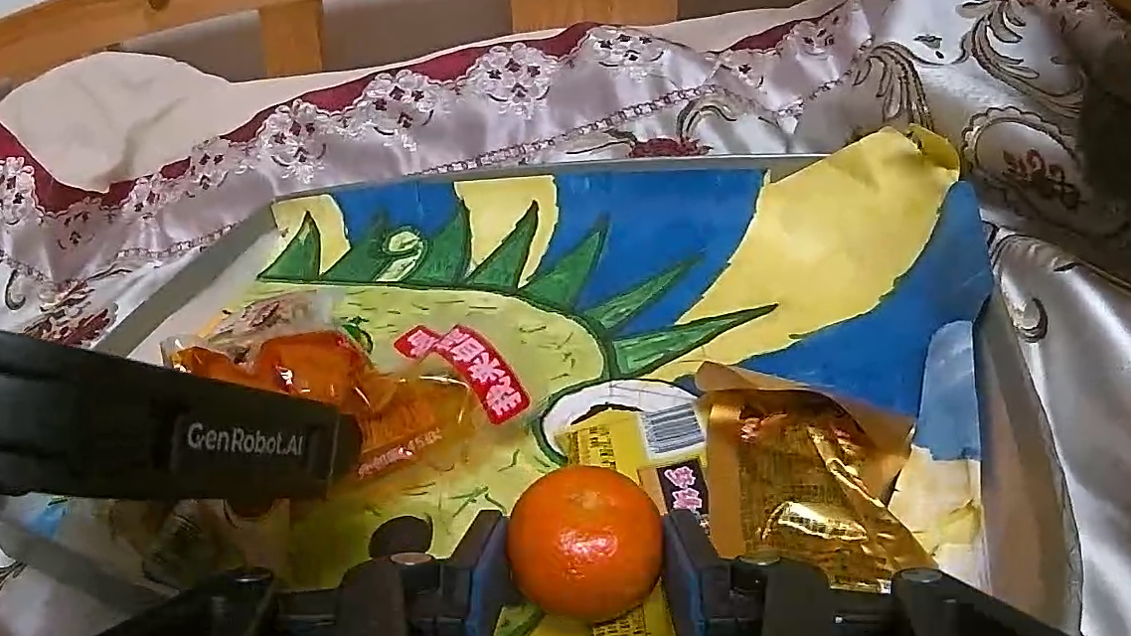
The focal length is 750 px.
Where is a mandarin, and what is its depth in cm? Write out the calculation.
Position in the image: (584, 542)
Opposite edges: (578, 618), (592, 467)
Apparent size = √((592 − 578)² + (618 − 467)²) = 152 px
Real size ≈ 2.9 cm
Distance from the camera = focal length × real size / apparent size = 750 × 2.9 / 152 = 14.3 cm
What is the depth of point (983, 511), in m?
0.17
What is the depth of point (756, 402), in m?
0.21
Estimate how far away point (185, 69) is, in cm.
47.2
